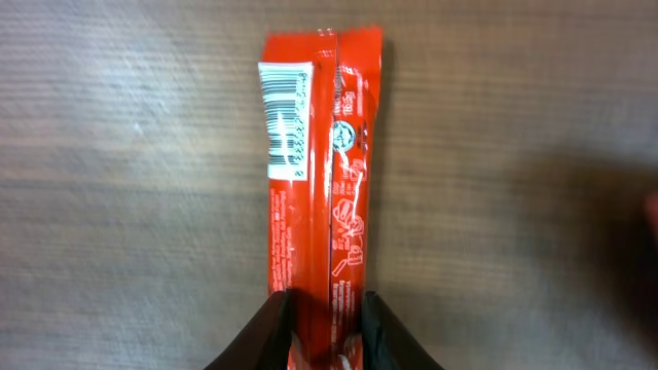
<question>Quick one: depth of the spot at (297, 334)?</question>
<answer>approx. 3.5 in</answer>
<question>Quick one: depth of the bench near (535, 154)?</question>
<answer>approx. 3.8 in</answer>
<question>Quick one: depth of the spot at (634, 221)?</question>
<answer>approx. 3.8 in</answer>
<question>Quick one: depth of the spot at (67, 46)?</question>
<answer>approx. 4.1 in</answer>
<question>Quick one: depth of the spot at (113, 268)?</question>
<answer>approx. 4.3 in</answer>
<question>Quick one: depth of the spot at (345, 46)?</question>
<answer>approx. 3.4 in</answer>
